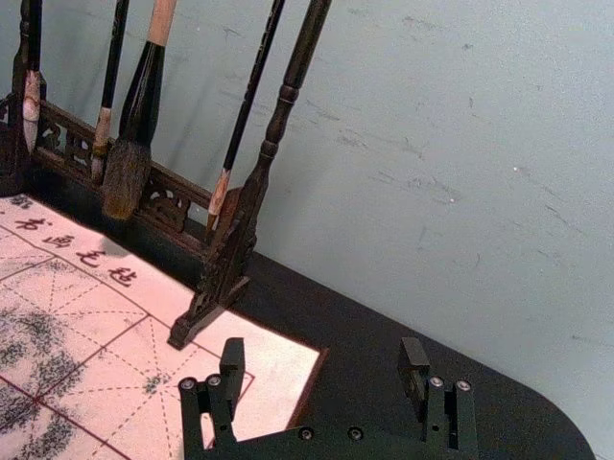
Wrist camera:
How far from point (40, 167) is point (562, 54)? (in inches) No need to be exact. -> Around 20 in.
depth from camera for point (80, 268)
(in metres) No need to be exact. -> It's about 0.32 m away.
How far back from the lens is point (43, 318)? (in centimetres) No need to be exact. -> Around 27 cm.
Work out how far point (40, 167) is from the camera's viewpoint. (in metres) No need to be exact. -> 0.38 m from the camera.
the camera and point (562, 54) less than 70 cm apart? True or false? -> true
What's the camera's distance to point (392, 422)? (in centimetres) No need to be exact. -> 30 cm, roughly.
